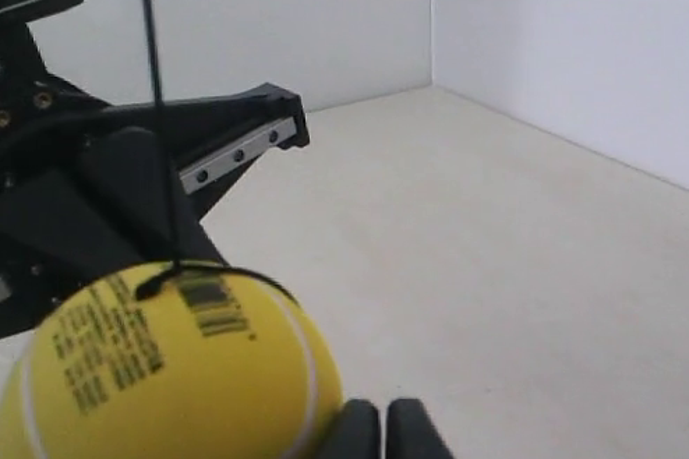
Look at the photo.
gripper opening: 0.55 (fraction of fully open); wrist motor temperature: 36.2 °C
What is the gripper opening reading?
The gripper opening reads 0.55 of fully open.

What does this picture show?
A yellow ball with white lines, printed black text and a black cord sits close to the camera, with black robotic hardware behind it and a pale surface with white walls around it.

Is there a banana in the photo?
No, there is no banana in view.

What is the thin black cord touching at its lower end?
The cord's lower end is on top of the yellow ball.

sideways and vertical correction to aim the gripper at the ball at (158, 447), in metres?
Just 0.03 metres left and 0.02 metres up.

